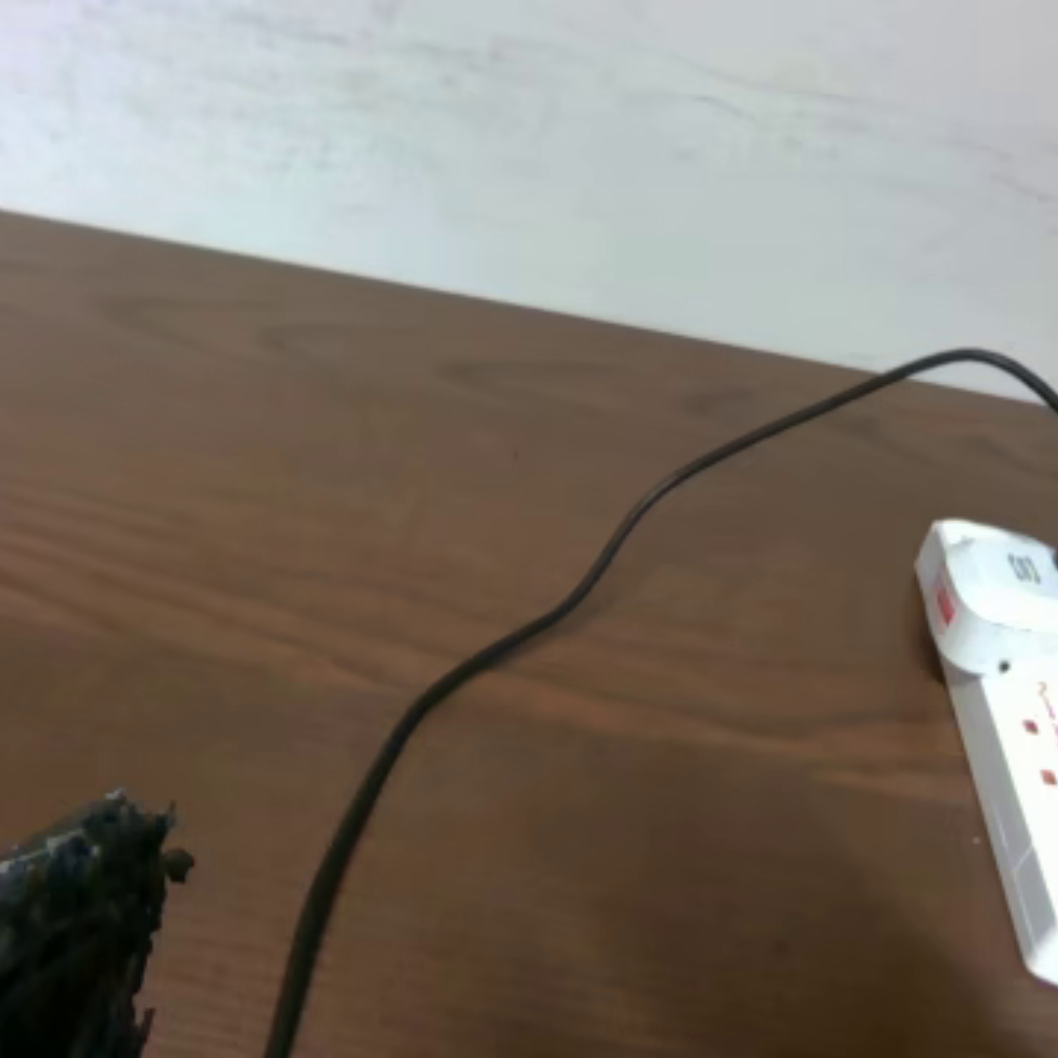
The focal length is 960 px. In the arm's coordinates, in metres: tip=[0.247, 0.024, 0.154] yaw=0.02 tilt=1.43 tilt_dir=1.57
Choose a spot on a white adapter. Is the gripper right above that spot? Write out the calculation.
White adapter: pixel (1035, 627)
Going straight down, the gripper lands: below the image
Gap right in the image: about 0.163 m
Gap up in the image: about 0.197 m
Image right, in the arm's axes = (cos(yaw), sin(yaw)) = (cos(0.02), sin(0.02)) = (1.000, 0.020)
Image up, in the arm's axes = (-sin(yaw), cos(yaw)) = (-0.020, 1.000)
Move = gap right * image right + gap up * image up = 0.163 * (1.000, 0.020) + 0.197 * (-0.020, 1.000) = (0.159, 0.200) m
Target = tip + move = (0.247, 0.024) + (0.159, 0.200) = (0.406, 0.224) m
Distance to move = sqrt(0.159^2 + 0.200^2) = 0.256 m
Lined up (within 0.02 m)? 0.256 >= 0.02, so no
